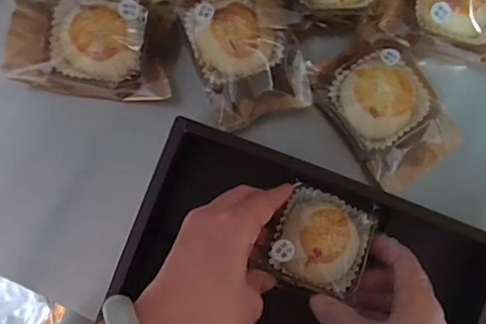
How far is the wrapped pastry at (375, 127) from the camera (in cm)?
38.9
